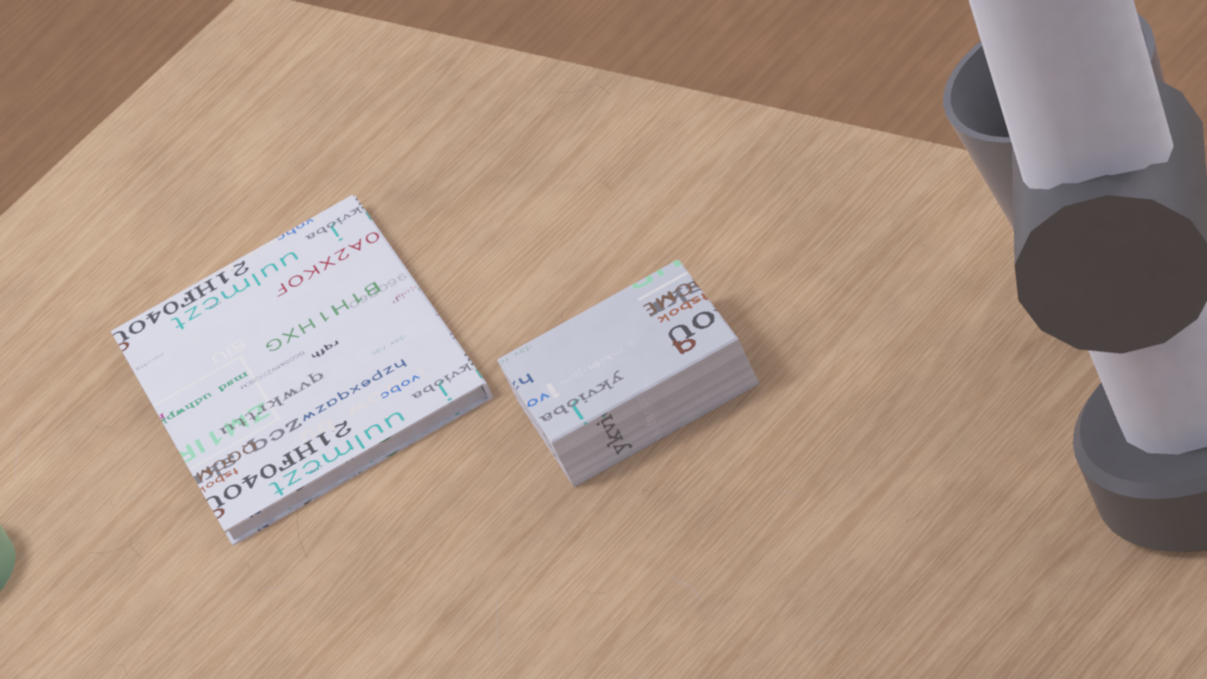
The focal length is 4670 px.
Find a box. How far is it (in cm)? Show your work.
Pixel: (628, 372)
Endpoints: (534, 424), (723, 319)
Size in pixels = sqrt((723 - 534)^2 + (424 - 319)^2) = 216 px
Actual size ≈ 8.8 cm
Depth = focal length * actual size / size in pixels = 4670 * 8.8 / 216 = 190.3 cm
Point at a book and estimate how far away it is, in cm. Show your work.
Pixel: (298, 368)
Endpoints: (172, 438), (424, 294)
Size in pixels = sqrt((424 - 172)^2 + (438 - 294)^2) = 290 px
Actual size ≈ 12.6 cm
Depth = focal length * actual size / size in pixels = 4670 * 12.6 / 290 = 202.9 cm
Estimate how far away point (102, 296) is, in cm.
214.9
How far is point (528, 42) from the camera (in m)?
3.828
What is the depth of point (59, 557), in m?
2.001
